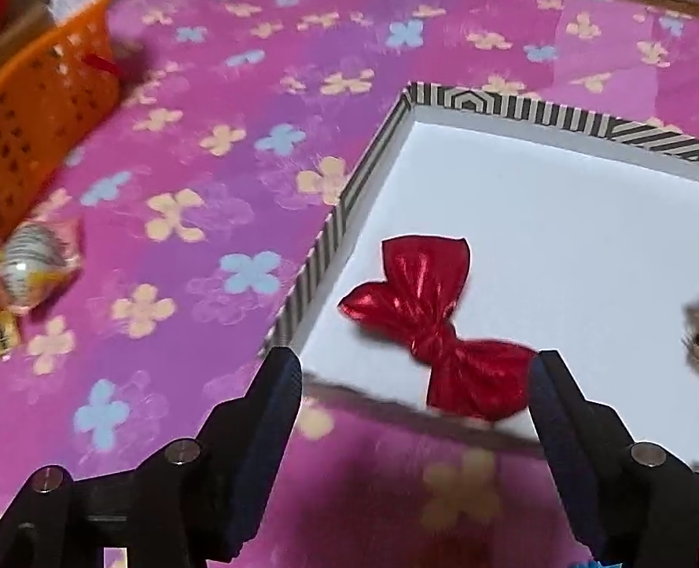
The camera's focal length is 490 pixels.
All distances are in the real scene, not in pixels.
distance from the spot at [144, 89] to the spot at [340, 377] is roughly 38.6 centimetres
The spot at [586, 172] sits 29.7 centimetres from the camera.
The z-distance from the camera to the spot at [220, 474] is 7.7 centimetres.
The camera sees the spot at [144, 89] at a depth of 44.7 centimetres.
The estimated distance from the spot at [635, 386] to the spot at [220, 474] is 21.3 centimetres.
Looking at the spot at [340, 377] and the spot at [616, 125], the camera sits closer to the spot at [340, 377].
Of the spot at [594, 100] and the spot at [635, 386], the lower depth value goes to the spot at [635, 386].
